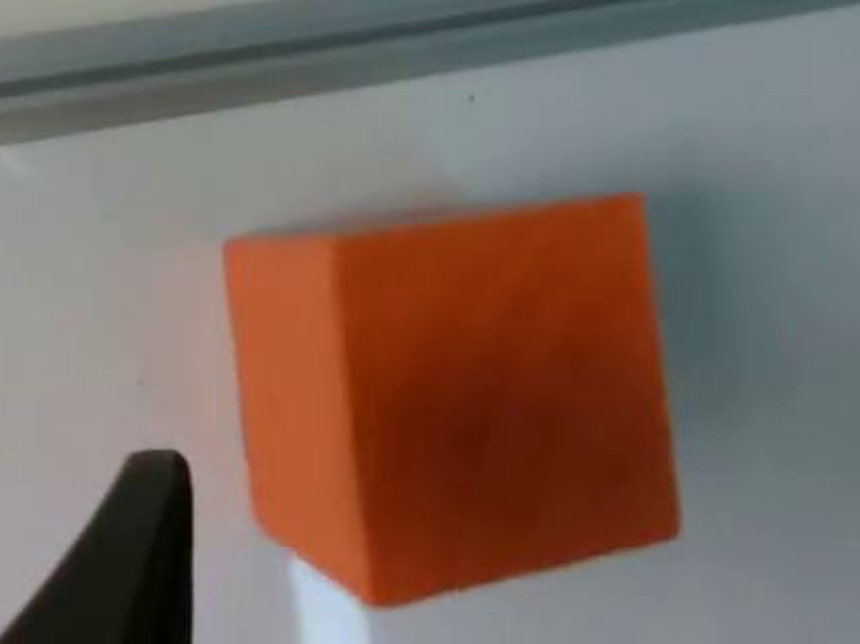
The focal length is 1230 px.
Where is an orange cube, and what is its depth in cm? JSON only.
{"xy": [453, 390], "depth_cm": 17.1}
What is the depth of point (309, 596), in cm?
22.2
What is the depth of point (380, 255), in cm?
17.0
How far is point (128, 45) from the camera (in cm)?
21.6
